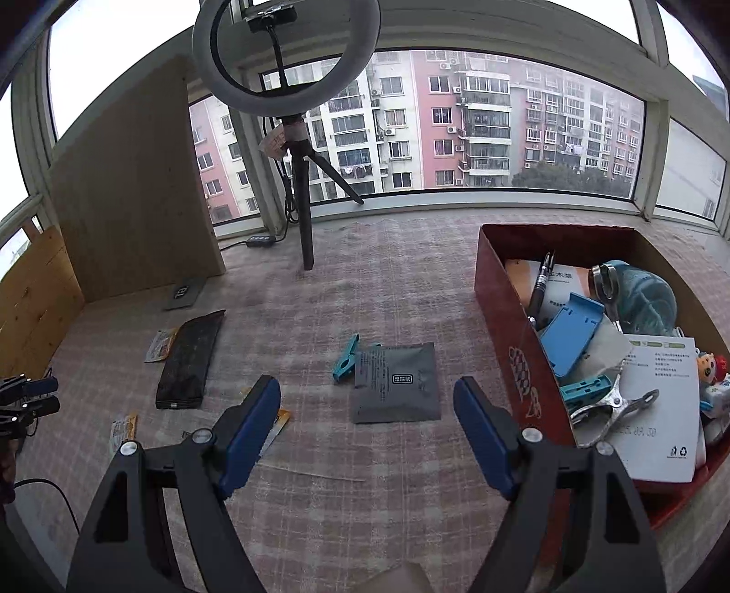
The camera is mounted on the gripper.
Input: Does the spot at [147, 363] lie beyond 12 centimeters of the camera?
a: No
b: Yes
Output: b
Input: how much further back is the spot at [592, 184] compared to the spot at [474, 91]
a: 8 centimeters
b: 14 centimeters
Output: a
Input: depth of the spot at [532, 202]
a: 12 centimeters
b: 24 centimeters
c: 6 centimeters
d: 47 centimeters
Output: d
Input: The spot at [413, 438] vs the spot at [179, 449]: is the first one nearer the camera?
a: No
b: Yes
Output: a
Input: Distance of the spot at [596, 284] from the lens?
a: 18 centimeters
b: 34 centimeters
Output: a
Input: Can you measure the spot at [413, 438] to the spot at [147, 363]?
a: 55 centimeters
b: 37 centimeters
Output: b
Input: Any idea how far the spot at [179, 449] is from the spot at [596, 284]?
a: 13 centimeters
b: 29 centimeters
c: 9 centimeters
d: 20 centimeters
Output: b
